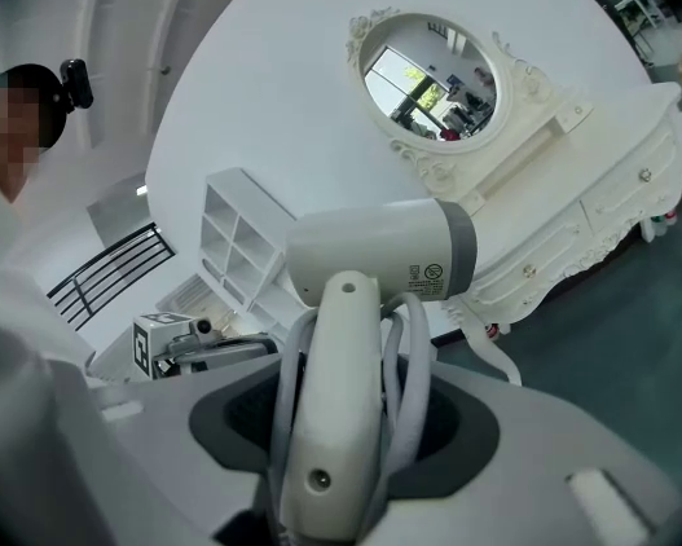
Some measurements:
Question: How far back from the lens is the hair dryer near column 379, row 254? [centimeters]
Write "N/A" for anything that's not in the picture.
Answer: around 11.9 centimetres

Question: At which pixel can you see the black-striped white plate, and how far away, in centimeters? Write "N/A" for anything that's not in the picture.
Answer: N/A

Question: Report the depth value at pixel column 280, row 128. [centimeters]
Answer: around 88.6 centimetres

